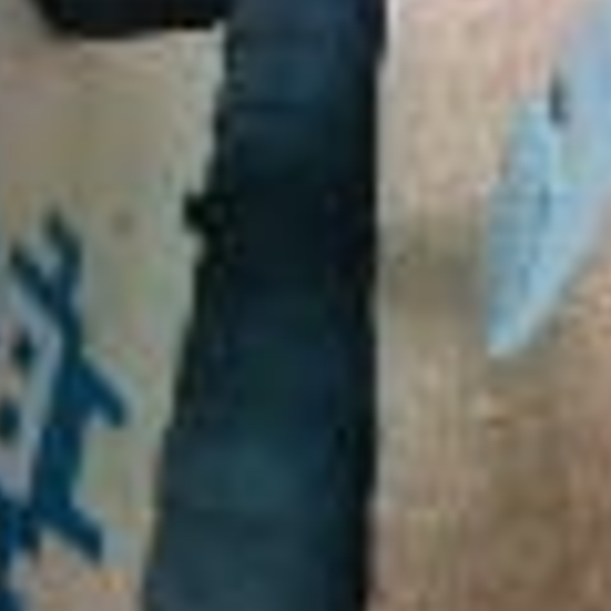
**delta depth the point at (442,15) vs the point at (432,493) (cm)? No need to be exact.**
11 centimeters.

**Could you tell me how far apart the point at (442,15) and the point at (432,493) really are (cm)? No need to be exact.**
20 centimeters.

**Which is at less depth: the point at (300,208) or the point at (15,534)?**
The point at (300,208).

**I want to know how far the point at (259,463) is from the camera. Report lengths in cm. No need to be exact.**
14 centimeters.

**Could you estimate how far the point at (371,442) is from the camera (cm)? No need to be exact.**
15 centimeters.

